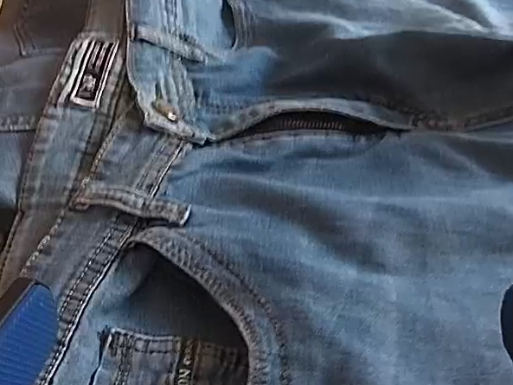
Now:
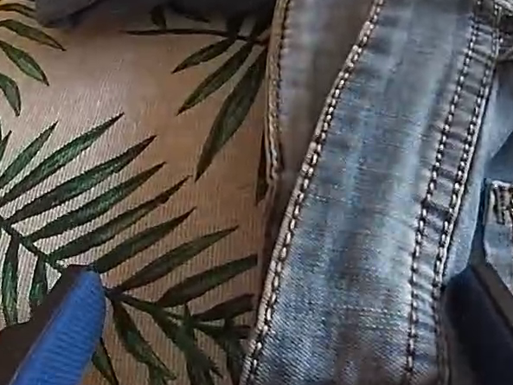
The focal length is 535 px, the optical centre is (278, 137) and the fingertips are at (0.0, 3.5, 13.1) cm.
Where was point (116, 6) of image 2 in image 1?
out of view
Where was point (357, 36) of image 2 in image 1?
[37, 246]
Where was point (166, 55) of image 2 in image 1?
out of view
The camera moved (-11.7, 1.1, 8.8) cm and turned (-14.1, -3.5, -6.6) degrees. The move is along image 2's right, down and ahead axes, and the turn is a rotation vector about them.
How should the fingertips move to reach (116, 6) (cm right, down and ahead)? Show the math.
In image 1: out of view, so can't triangulate
Depth by eye ≈ 16.7 cm
Right of the camera ≈ -5.3 cm
Down from the camera ≈ -4.3 cm
From the fingertips = (right, down, depth) - fingertips = (-5.3, -4.3, 16.7) - (0.0, 3.5, 13.1) = (-5.3, -7.8, 3.6) cm
Would the fingertips close on that exact spot? no
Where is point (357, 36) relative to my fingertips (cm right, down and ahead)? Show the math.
In image 1: (37, 246)
Lens distortion: too large to triangulate
Depth by eye ≈ 14.3 cm
Right of the camera = (x - centre x) · depth / focal length = (357 - 278) · 14.3 / 535 = 2.1 cm
Down from the camera = (y - centre y) · depth / focal length = (36 - 137) · 14.3 / 535 = -2.7 cm
From the fingertips = (right, down, depth) - fingertips = (2.1, -2.7, 14.3) - (0.0, 3.5, 13.1) = (2.1, -6.2, 1.2) cm
Would the fingertips close on that exact spot? no
